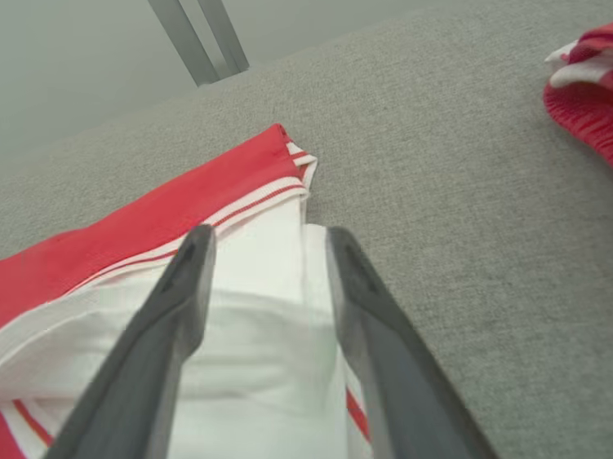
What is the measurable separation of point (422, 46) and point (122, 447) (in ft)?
0.870

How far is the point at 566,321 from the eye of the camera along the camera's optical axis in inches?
5.13

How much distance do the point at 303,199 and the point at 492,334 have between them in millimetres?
90

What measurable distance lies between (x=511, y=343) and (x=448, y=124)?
107 mm

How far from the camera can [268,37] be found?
0.583m

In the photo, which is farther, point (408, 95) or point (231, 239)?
point (408, 95)

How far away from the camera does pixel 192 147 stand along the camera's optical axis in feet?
0.830

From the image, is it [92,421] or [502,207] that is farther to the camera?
[502,207]

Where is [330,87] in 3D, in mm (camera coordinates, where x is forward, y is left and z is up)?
(252, -15, 89)

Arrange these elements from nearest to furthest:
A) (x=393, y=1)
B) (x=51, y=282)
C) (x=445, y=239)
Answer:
(x=445, y=239), (x=51, y=282), (x=393, y=1)

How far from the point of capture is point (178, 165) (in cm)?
24.3

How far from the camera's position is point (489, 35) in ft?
0.790

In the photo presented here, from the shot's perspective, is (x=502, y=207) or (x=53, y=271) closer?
(x=502, y=207)

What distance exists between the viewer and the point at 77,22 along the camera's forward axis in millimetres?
537

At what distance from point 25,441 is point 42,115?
67.3 cm

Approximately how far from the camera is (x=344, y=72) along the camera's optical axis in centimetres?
26.3

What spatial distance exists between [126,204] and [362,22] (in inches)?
19.17

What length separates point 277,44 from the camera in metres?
0.592

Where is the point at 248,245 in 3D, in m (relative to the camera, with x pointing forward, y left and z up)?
(0.168, 0.024, -0.007)

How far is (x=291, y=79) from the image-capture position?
0.282 metres

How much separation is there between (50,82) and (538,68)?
0.681 meters

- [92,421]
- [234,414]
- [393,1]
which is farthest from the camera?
[393,1]

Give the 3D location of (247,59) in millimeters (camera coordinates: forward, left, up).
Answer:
(607, 90, 263)
